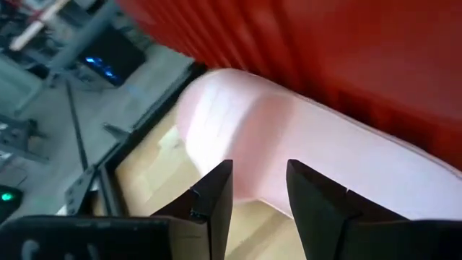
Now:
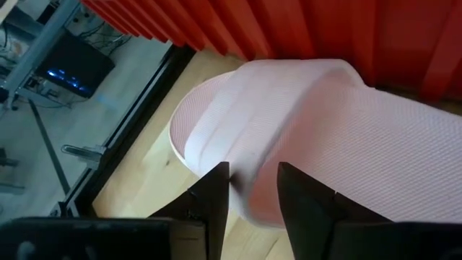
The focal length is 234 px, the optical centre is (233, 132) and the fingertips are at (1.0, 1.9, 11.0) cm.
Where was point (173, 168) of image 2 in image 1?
[178, 151]
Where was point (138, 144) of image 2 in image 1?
[157, 129]
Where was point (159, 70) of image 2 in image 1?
[181, 76]
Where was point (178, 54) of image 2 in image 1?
[196, 69]
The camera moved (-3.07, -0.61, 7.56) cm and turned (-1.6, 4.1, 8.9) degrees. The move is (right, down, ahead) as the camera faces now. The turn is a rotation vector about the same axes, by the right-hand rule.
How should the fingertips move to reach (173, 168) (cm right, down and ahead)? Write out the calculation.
Match in image 1: (178, 151)
Lens distortion: small
Without the rotation = (178, 151) rotated by (1.6, -4.1, -8.9) degrees = (163, 154)
Shift in y = 154 - 168 = -14 px
Pixels from centre = 154 - 132 = 22 px
Depth = (focal length · move down - pixels from centre · move ahead) / shift = (234 · (-0.61) - 22 · 7.56) / (-14) = (-142.74 - 166.32) / (-14) = -309.06 / (-14) = 22.1 cm
Right of the camera = (x - centre x) · depth / focal length = (173 - 233) · 22.1 / 234 = -5.7 cm
Down from the camera = (y - centre y) · depth / focal length = (168 - 132) · 22.1 / 234 = 3.4 cm
From the fingertips = (right, down, depth) - fingertips = (-5.7, 3.4, 22.1) - (1.0, 1.9, 11.0) = (-6.7, 1.5, 11.1) cm
Between the fingers? no
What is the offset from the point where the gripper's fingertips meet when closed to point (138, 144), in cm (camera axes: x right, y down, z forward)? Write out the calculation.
Match in image 1: (157, 129)
Lens distortion: small
Without the rotation = (157, 129) rotated by (1.6, -4.1, -8.9) degrees = (138, 136)
Shift in y = 136 - 144 = -8 px, too small to triangulate
Depth by eye ≈ 25.7 cm
Right of the camera = (x - centre x) · depth / focal length = (138 - 233) · 25.7 / 234 = -10.4 cm
Down from the camera = (y - centre y) · depth / focal length = (144 - 132) · 25.7 / 234 = 1.3 cm
From the fingertips = (right, down, depth) - fingertips = (-10.4, 1.3, 25.7) - (1.0, 1.9, 11.0) = (-11.4, -0.6, 14.7) cm
Between the fingers? no
